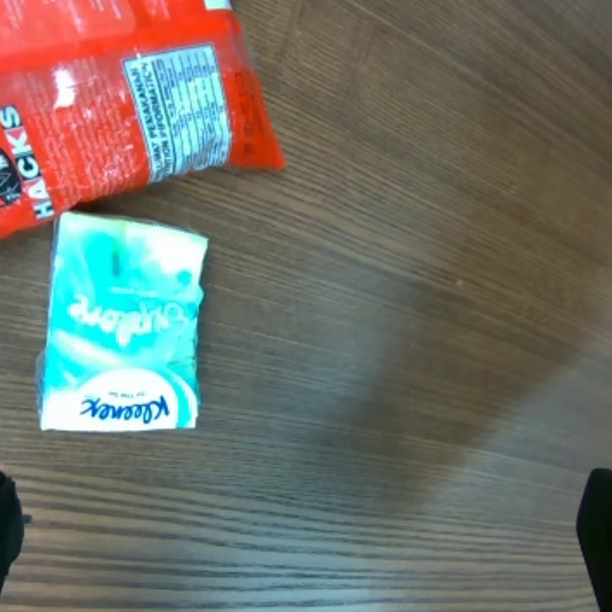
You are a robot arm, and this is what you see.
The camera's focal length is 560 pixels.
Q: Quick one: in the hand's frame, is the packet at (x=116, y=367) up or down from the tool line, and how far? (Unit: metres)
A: 0.03 down
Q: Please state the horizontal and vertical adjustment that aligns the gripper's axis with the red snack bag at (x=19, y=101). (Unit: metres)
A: 0.08 to the left and 0.05 up
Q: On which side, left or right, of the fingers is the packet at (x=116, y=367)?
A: left
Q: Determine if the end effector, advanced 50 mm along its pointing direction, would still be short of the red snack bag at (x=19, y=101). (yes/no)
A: yes
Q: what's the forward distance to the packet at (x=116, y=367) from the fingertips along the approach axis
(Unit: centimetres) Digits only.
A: 9
